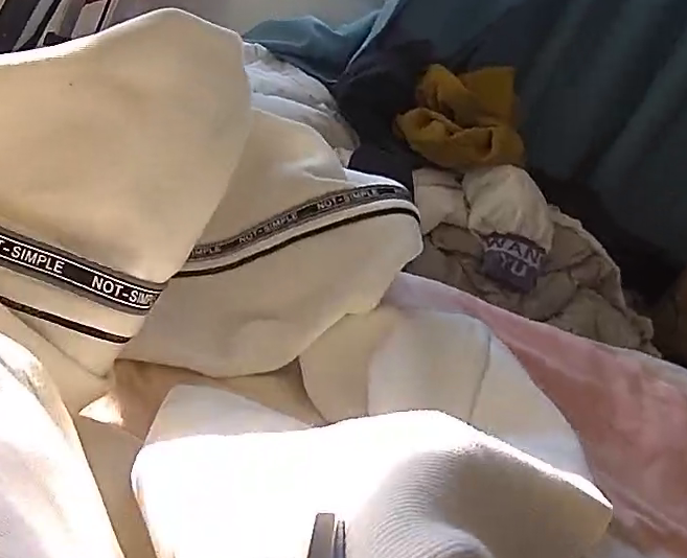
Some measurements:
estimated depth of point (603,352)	73.0 cm.
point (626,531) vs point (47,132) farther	Point (626,531).
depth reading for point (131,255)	34.5 cm.
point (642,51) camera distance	163.7 cm.
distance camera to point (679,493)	58.7 cm.
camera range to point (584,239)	131.7 cm.
